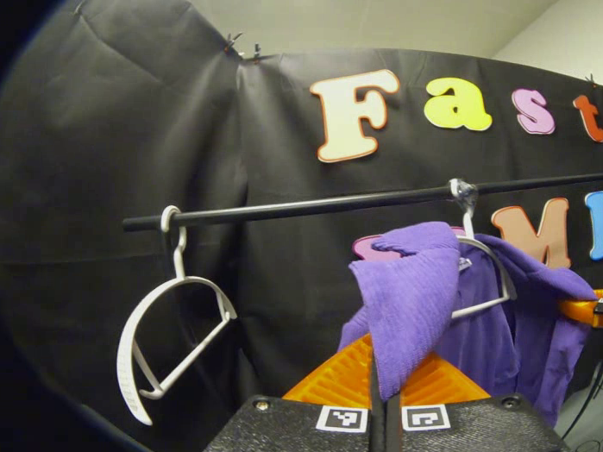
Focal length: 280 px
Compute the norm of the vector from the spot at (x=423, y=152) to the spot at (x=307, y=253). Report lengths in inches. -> 16.9 inches
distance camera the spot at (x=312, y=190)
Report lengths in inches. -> 27.5 inches
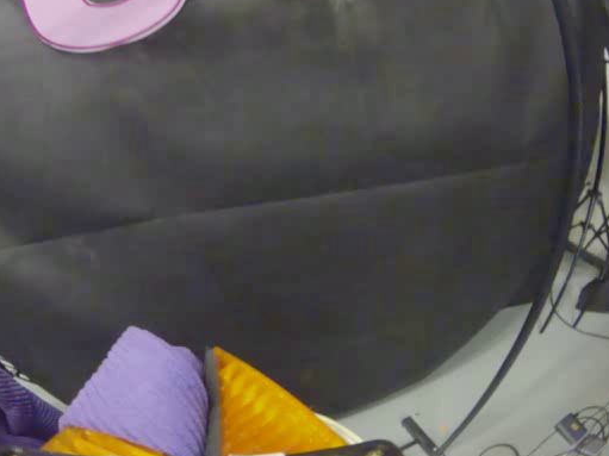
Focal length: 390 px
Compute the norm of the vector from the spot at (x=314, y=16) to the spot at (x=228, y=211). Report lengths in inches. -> 13.6 inches
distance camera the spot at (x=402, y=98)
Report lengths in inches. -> 21.2 inches
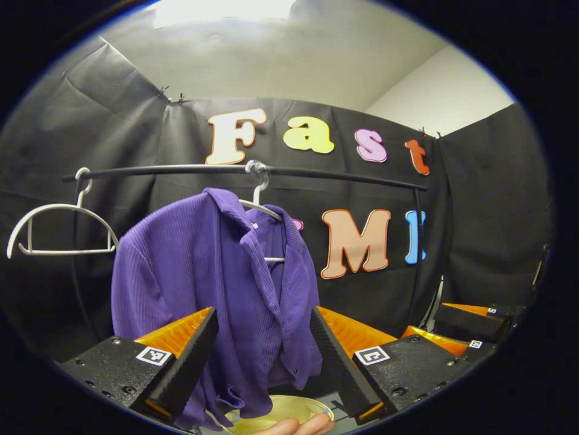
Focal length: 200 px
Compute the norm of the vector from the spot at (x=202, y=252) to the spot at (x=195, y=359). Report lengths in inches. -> 5.5 inches
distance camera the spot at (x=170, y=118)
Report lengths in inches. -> 26.8 inches
